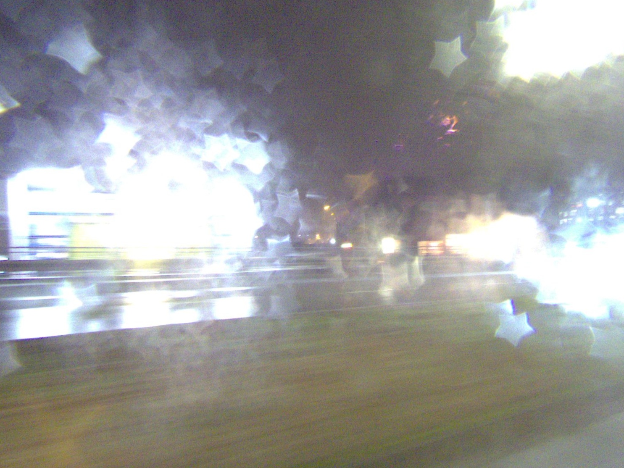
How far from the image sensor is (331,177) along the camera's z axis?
55.4 feet

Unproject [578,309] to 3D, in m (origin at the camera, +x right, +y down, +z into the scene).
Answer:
(5.13, 1.40, 7.96)

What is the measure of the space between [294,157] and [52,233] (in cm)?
1741

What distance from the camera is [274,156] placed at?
49.6 feet

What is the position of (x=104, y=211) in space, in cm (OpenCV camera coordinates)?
(-1329, -137, 2642)

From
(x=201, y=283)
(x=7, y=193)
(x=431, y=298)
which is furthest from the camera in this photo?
(x=7, y=193)

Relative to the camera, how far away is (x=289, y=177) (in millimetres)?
17830

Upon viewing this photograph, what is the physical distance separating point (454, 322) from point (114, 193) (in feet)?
82.6

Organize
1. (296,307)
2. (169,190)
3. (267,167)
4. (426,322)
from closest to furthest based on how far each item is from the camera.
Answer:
(426,322) < (296,307) < (267,167) < (169,190)

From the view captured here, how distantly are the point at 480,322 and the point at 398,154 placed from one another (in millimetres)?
3041

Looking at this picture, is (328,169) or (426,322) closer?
(426,322)

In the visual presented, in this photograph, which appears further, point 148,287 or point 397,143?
point 148,287

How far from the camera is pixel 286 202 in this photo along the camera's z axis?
1790 cm

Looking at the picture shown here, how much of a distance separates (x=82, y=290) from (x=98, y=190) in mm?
16523

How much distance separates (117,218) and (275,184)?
14769mm

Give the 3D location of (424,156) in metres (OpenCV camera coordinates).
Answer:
(2.00, -1.32, 7.38)

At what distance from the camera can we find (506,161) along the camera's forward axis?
8587mm

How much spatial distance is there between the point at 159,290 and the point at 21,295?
3.52 metres

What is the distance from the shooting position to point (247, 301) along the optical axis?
396 inches

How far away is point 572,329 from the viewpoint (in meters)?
6.26

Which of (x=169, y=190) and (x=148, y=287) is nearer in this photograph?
(x=148, y=287)

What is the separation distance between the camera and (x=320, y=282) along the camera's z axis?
1609 centimetres

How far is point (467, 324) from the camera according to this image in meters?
6.77
